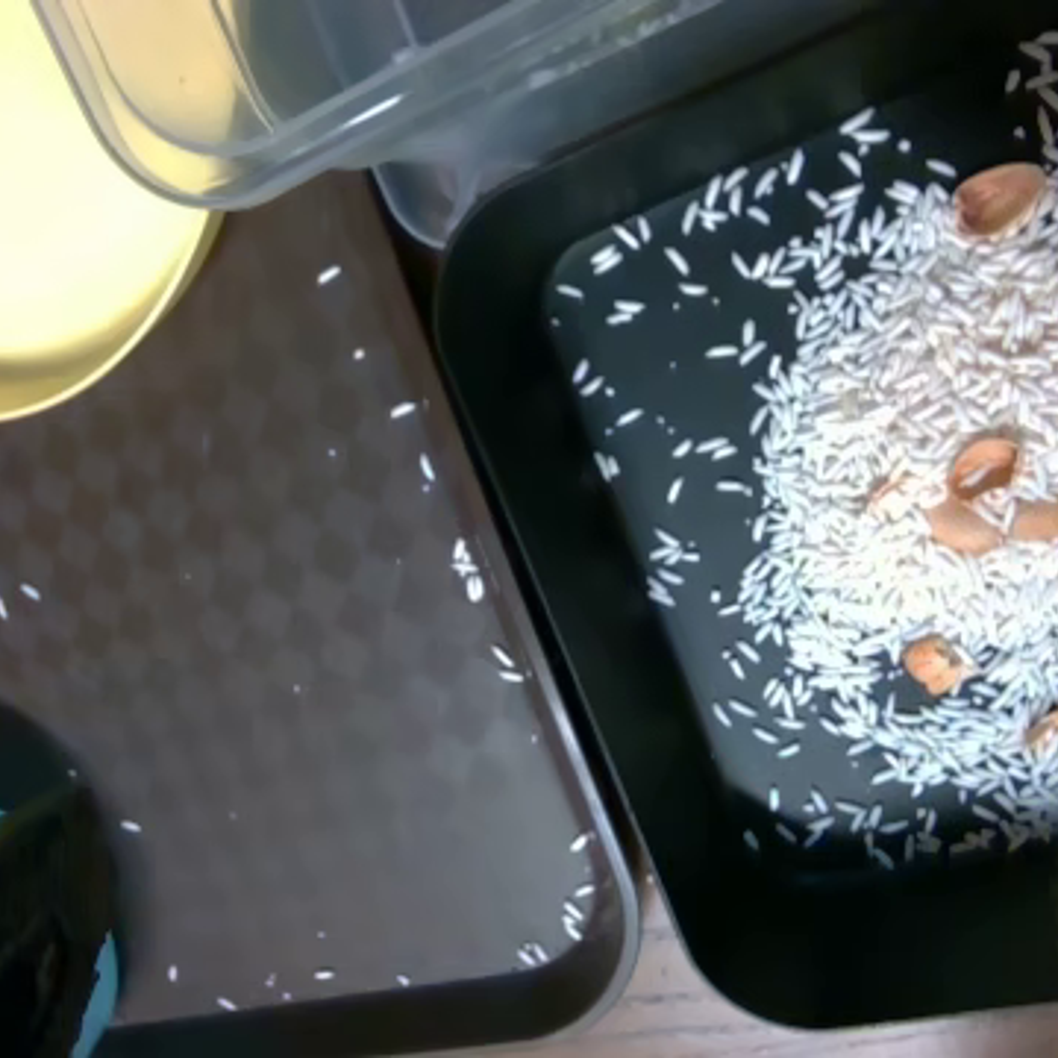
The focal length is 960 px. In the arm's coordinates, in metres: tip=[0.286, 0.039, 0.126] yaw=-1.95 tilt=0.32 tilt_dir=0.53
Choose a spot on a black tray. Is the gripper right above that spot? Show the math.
Black tray: at (830, 944)
Spot straight below the gripper: (722, 546)
Gap right in the picture ≈ 0.031 m
Gap up in the picture ≈ -0.090 m
Picture right, in the arm's axes = (cos(yaw), sin(yaw)) = (cos(-1.95), sin(-1.95)) = (-0.370, -0.929)
Picture up, in the arm's axes = (-sin(yaw), cos(yaw)) = (0.929, -0.370)
Move = gap right * picture right + gap up * picture up = 0.031 * (-0.370, -0.929) + (-0.090) * (0.929, -0.370) = (-0.095, 0.005) m
New position = tip + move = (0.286, 0.039) + (-0.095, 0.005) = (0.191, 0.044) m
Distance to move = sqrt((-0.095)^2 + 0.005^2) = 0.095 m
Lined up (within 0.02 m)? 0.095 >= 0.02, so no
